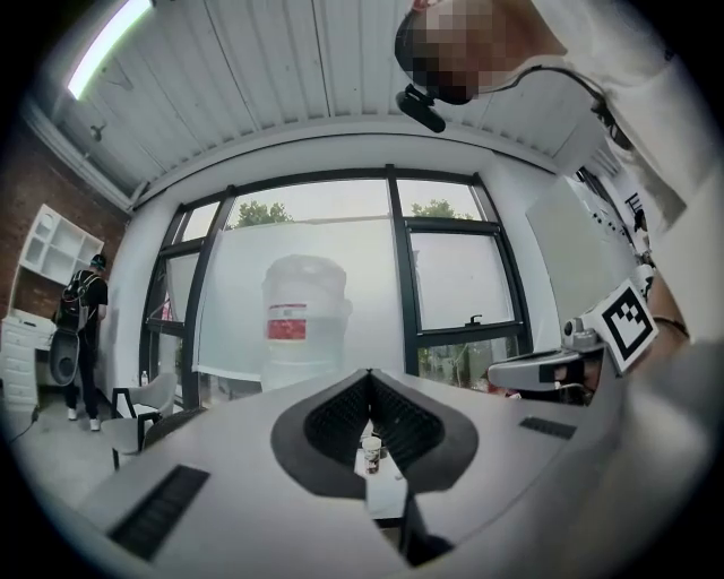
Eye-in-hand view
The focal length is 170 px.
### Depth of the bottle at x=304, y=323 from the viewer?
About 442 millimeters.

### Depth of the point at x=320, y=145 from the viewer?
About 1210 millimeters.

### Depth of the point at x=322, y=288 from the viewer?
About 485 millimeters.

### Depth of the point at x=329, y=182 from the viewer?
About 1446 millimeters.

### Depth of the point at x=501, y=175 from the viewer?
About 1100 millimeters.

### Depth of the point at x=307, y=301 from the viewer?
About 459 millimeters.

